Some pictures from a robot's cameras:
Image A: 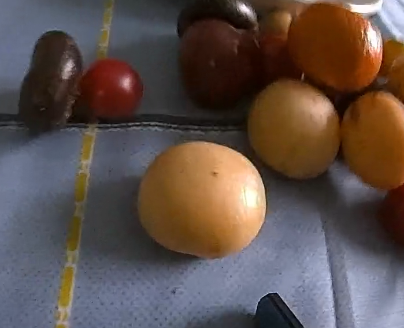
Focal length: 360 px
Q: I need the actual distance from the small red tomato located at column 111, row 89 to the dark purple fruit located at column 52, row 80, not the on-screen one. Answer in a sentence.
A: The segment joining the small red tomato located at column 111, row 89 and the dark purple fruit located at column 52, row 80 has a length of 2.7 centimetres.
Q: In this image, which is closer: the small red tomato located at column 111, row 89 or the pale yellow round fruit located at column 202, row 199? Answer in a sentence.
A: Between the small red tomato located at column 111, row 89 and the pale yellow round fruit located at column 202, row 199, the one that comes first in depth is the pale yellow round fruit.
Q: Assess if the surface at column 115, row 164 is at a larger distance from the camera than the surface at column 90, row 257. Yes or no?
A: Yes
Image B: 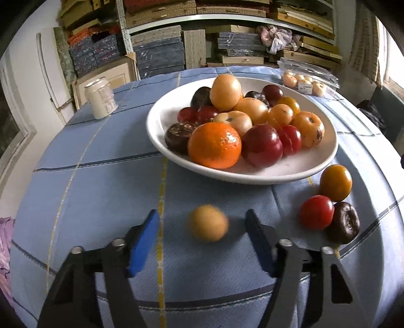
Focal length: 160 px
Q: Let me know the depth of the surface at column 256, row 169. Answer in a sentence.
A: Along the camera's viewing axis, the surface at column 256, row 169 is 13.6 centimetres out.
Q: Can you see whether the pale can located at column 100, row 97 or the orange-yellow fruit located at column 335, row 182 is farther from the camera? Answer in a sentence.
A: Out of the pale can located at column 100, row 97 and the orange-yellow fruit located at column 335, row 182, the one further from the camera is the pale can.
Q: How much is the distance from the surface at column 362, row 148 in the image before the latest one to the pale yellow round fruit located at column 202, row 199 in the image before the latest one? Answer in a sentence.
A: A string stretched from the surface at column 362, row 148 in the image before the latest one to the pale yellow round fruit located at column 202, row 199 in the image before the latest one would measure 7.5 centimetres.
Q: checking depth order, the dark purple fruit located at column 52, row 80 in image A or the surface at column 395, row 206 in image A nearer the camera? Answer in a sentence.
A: Of the dark purple fruit located at column 52, row 80 in image A and the surface at column 395, row 206 in image A, the shallower in depth is the dark purple fruit located at column 52, row 80 in image A.
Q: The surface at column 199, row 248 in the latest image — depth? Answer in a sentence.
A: The distance from the camera to the surface at column 199, row 248 in the latest image is 11.1 centimetres.
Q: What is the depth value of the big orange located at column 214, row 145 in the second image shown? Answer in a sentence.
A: The z-distance from the camera to the big orange located at column 214, row 145 in the second image shown is 11.4 centimetres.
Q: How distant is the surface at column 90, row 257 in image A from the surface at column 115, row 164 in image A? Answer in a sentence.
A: As the crow flies, the surface at column 115, row 164 in image A to the surface at column 90, row 257 in image A is 4.1 centimetres.
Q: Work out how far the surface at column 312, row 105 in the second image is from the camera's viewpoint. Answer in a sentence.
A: The surface at column 312, row 105 in the second image has a depth from the camera of 18.7 centimetres.
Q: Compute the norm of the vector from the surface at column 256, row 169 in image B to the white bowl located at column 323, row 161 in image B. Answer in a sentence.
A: The vector from the surface at column 256, row 169 in image B to the white bowl located at column 323, row 161 in image B has a length of 6.9 centimetres.
